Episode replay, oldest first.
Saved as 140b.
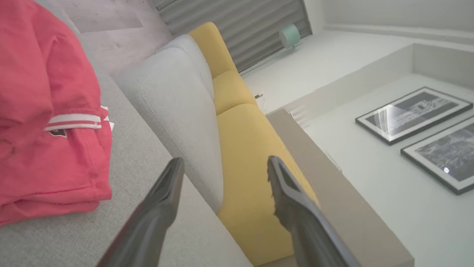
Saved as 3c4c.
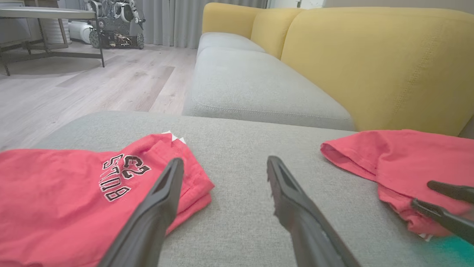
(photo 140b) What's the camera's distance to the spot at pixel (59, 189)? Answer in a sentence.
The depth is 165 mm.
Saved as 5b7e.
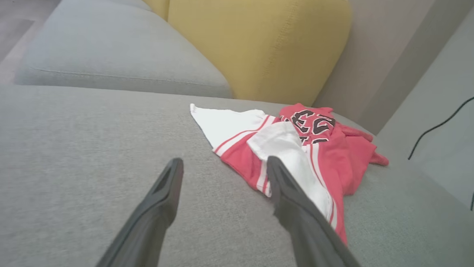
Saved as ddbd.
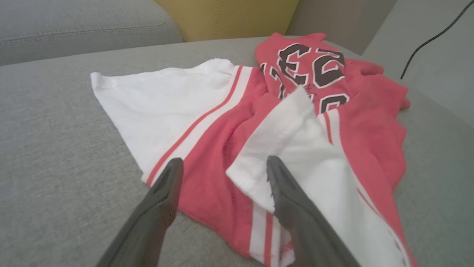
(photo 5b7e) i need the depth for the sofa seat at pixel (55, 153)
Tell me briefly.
Approximately 197 mm.
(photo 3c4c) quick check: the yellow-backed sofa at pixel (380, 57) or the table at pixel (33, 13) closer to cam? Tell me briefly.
The yellow-backed sofa, it seems.
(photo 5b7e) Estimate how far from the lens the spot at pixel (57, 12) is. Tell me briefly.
Roughly 750 mm.
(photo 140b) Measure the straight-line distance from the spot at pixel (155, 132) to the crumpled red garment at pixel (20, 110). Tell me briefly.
Just about 496 mm.
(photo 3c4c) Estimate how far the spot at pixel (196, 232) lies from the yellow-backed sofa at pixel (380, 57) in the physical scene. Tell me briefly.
Just about 771 mm.
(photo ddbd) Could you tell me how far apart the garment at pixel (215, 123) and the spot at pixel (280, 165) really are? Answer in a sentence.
That's roughly 59 mm.
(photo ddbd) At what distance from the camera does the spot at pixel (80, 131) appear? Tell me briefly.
Depth: 142 mm.
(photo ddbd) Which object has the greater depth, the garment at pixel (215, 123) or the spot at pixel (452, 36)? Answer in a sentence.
The more distant is the spot at pixel (452, 36).
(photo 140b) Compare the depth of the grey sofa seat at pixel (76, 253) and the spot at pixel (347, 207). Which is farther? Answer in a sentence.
It's the spot at pixel (347, 207).
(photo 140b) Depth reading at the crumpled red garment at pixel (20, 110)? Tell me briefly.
Close to 111 mm.
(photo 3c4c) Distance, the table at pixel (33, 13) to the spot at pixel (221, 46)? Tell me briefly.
Around 1360 mm.
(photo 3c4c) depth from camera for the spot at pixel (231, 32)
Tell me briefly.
Estimated at 2648 mm.
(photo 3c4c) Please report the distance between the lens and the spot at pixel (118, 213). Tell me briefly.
Roughly 186 mm from the viewpoint.
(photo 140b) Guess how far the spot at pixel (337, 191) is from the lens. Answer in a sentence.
It's about 1088 mm away.
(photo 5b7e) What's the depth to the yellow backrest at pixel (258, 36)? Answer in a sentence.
I'd say 646 mm.
